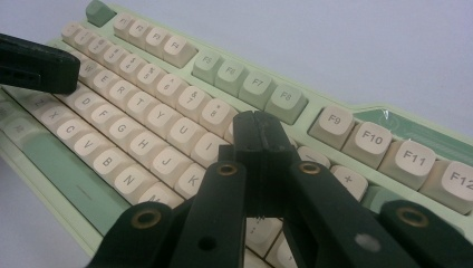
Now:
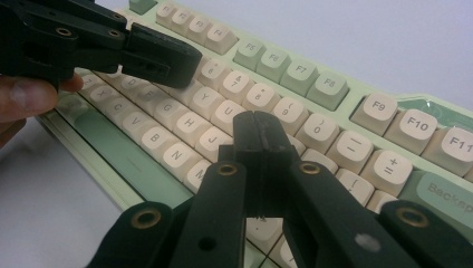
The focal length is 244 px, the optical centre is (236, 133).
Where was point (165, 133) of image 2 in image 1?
[119, 156]
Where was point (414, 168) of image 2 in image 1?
[370, 183]
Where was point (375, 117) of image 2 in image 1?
[331, 132]
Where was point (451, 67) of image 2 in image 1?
[415, 70]
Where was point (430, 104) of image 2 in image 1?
[388, 113]
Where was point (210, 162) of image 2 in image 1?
[166, 184]
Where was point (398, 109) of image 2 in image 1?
[356, 121]
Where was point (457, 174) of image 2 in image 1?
[412, 188]
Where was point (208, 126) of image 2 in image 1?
[162, 147]
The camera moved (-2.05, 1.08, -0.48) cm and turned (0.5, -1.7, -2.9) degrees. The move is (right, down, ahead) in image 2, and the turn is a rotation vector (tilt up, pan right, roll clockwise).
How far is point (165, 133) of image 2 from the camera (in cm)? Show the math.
Match in image 1: (119, 156)
Lens distortion: small
Without the rotation = (119, 156) rotated by (-0.5, 1.7, 2.9) degrees = (127, 152)
Disparity in x = 127 − 165 = -38 px
Pixels from centre = 127 − 236 = -109 px
Depth = (focal length × move right − pixels from centre × move ahead) ÷ disparity = (244 × (-2.05) − (-109) × (-0.48)) ÷ (-38) = (-500.2 − 52.32) ÷ (-38) = -552.52 ÷ (-38) = 14.5 cm
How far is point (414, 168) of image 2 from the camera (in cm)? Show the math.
Match in image 1: (370, 183)
Lens distortion: small
Without the rotation = (370, 183) rotated by (-0.5, 1.7, 2.9) degrees = (377, 193)
Disparity in x = 377 − 414 = -37 px
Pixels from centre = 377 − 236 = 141 px
Depth = (focal length × move right − pixels from centre × move ahead) ÷ disparity = (244 × (-2.05) − 141 × (-0.48)) ÷ (-37) = (-500.2 − (-67.68)) ÷ (-37) = -432.52 ÷ (-37) = 11.7 cm
